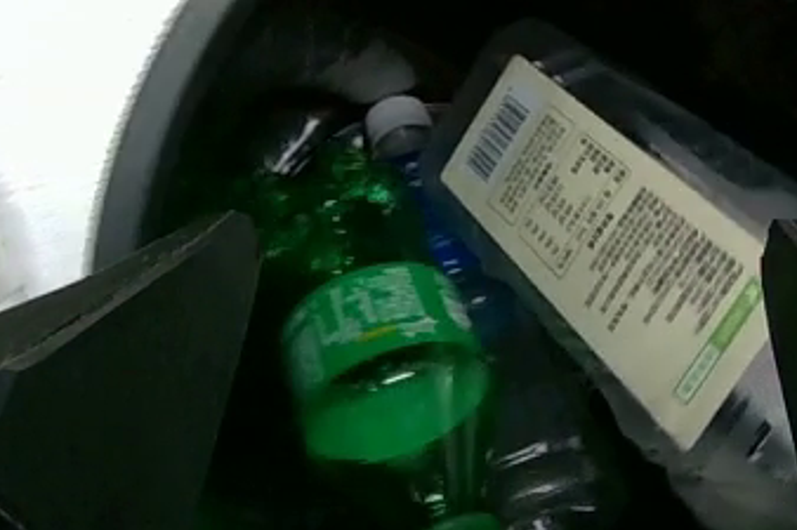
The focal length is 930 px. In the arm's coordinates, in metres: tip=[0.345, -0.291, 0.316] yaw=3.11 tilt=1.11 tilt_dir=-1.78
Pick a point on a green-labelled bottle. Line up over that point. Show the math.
Green-labelled bottle: at (385, 366)
Where the gripper would land: (309, 289)
Gap right in the image ~ 0.009 m
Gap up in the image ~ -0.027 m
Image right, in the arm's axes = (cos(yaw), sin(yaw)) = (cos(3.11), sin(3.11)) = (-1.000, 0.032)
Image up, in the arm's axes = (-sin(yaw), cos(yaw)) = (-0.032, -1.000)
Move = gap right * image right + gap up * image up = 0.009 * (-1.000, 0.032) + (-0.027) * (-0.032, -1.000) = (-0.008, 0.027) m
Goal = tip + move = (0.345, -0.291) + (-0.008, 0.027) = (0.337, -0.264) m
Distance to move = sqrt((-0.008)**2 + 0.027**2) = 0.028 m
Lined up before the move (within 0.02 m)? 0.028 >= 0.02, so no
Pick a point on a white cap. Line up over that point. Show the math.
White cap: at (402, 111)
Where the gripper would land: (309, 289)
Gap right in the image ~ 0.032 m
Gap up in the image ~ 0.078 m
Image right, in the arm's axes = (cos(yaw), sin(yaw)) = (cos(3.11), sin(3.11)) = (-1.000, 0.032)
Image up, in the arm's axes = (-sin(yaw), cos(yaw)) = (-0.032, -1.000)
Move = gap right * image right + gap up * image up = 0.032 * (-1.000, 0.032) + 0.078 * (-0.032, -1.000) = (-0.034, -0.077) m
Goal = tip + move = (0.345, -0.291) + (-0.034, -0.077) = (0.311, -0.368) m
Distance to move = sqrt((-0.034)**2 + (-0.077)**2) = 0.084 m
Lined up before the move (within 0.02 m)? 0.084 >= 0.02, so no
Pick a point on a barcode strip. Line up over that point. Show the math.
Barcode strip: at (512, 114)
Where the gripper would land: (309, 289)
Gap right in the image ~ 0.055 m
Gap up in the image ~ 0.060 m
Image right, in the arm's axes = (cos(yaw), sin(yaw)) = (cos(3.11), sin(3.11)) = (-1.000, 0.032)
Image up, in the arm's axes = (-sin(yaw), cos(yaw)) = (-0.032, -1.000)
Move = gap right * image right + gap up * image up = 0.055 * (-1.000, 0.032) + 0.060 * (-0.032, -1.000) = (-0.057, -0.058) m
Goal = tip + move = (0.345, -0.291) + (-0.057, -0.058) = (0.288, -0.349) m
Distance to move = sqrt((-0.057)**2 + (-0.058)**2) = 0.081 m
Lined up before the move (within 0.02 m)? 0.081 >= 0.02, so no
